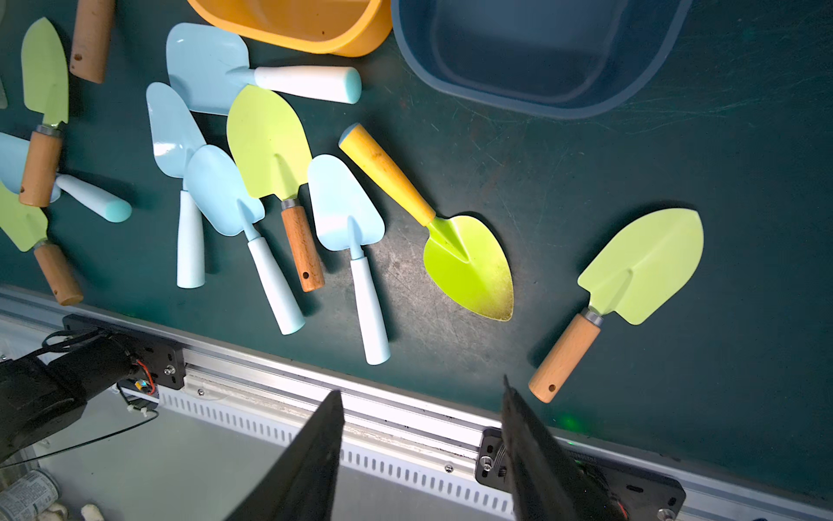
[request] If the wooden handle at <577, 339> slid sideways at a constant speed, which way, left or right, would get it out of the photo sooner?
[reply] Right.
[request] Once the image is turned upside down by a half-turn rotation, is the wooden handle on the left or right of the blue shovel at <230, 209>?
[reply] Left.
[request] To close the gap between the blue shovel at <230, 209> and the lime-green shovel at <646, 263> by moving only the lime-green shovel at <646, 263>, which way should the arm slide it in the image, left or right?
[reply] Left.
